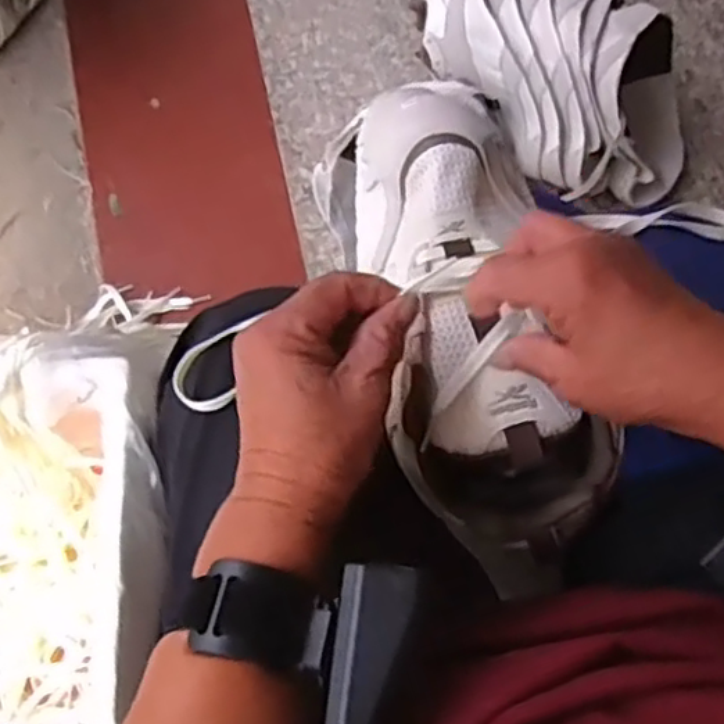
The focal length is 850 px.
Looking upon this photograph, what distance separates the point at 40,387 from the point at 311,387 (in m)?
0.41

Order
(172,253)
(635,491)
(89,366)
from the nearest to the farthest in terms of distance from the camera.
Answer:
(635,491), (89,366), (172,253)

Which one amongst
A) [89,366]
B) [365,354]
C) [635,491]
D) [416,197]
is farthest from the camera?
[89,366]

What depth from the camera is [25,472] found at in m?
0.76

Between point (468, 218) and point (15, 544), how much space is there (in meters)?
0.54

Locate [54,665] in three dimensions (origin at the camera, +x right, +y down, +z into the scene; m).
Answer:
(-0.272, 0.271, 0.764)

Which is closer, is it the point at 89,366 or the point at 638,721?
the point at 638,721

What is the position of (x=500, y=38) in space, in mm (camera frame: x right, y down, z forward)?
(143, -329, 868)

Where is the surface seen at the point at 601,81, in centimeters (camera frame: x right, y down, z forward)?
(24.3, -28.2, 85.0)

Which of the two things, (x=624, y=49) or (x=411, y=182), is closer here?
(x=411, y=182)

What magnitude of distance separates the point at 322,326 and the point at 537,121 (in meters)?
0.60

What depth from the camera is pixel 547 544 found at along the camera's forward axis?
0.42 meters

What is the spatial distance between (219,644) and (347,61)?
83.7 centimetres

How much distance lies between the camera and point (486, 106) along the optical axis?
87.3 cm

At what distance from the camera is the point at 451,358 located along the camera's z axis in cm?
42.8

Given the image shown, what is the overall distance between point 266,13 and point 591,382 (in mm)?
839

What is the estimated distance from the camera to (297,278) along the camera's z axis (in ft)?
3.01

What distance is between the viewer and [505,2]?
2.865ft

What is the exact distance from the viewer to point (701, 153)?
953mm

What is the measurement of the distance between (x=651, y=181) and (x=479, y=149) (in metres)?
0.50

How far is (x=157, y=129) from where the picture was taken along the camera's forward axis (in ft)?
3.24

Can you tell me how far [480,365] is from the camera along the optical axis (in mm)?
411

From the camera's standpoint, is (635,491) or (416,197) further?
(416,197)
